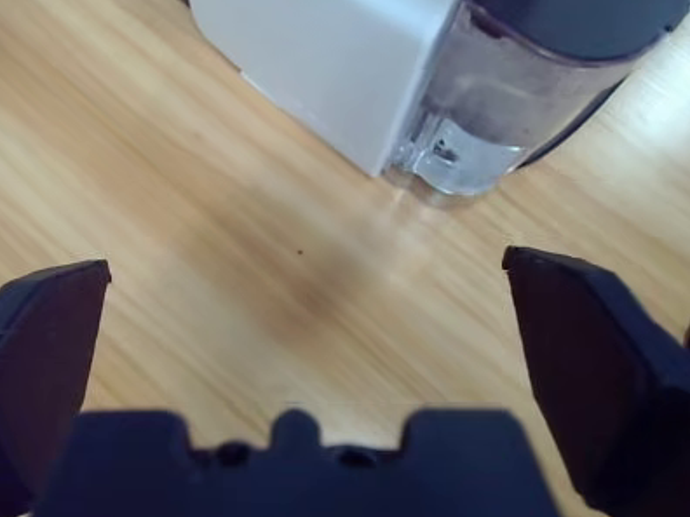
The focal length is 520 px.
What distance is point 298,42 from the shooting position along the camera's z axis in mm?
299

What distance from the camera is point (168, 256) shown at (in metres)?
0.337

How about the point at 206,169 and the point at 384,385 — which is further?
the point at 206,169

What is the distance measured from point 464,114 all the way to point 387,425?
18.8cm

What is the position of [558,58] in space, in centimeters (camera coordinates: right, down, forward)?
(7.9, -7.5, 20.8)

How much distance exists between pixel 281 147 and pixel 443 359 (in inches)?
7.19

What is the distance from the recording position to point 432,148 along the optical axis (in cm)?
30.7

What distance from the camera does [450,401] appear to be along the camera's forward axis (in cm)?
33.3

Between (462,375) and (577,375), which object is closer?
(577,375)

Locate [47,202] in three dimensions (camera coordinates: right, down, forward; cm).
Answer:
(-20.2, -3.8, 33.7)

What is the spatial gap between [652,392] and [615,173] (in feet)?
1.171

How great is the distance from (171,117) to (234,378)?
190mm

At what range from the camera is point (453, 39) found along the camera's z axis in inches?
9.01

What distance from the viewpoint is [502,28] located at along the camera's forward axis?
0.209 metres

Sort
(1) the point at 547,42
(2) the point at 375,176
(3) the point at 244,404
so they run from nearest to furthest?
(1) the point at 547,42 < (3) the point at 244,404 < (2) the point at 375,176

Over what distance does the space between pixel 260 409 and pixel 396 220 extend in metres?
0.156

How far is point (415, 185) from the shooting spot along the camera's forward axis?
1.162ft

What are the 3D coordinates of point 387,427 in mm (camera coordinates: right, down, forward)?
(27, 106, 324)

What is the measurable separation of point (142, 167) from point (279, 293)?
0.429ft

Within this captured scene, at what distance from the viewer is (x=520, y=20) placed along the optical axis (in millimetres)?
209

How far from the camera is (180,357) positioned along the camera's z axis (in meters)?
0.320

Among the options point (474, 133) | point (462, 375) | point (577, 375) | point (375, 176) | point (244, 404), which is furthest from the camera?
point (375, 176)

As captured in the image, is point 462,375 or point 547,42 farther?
point 462,375
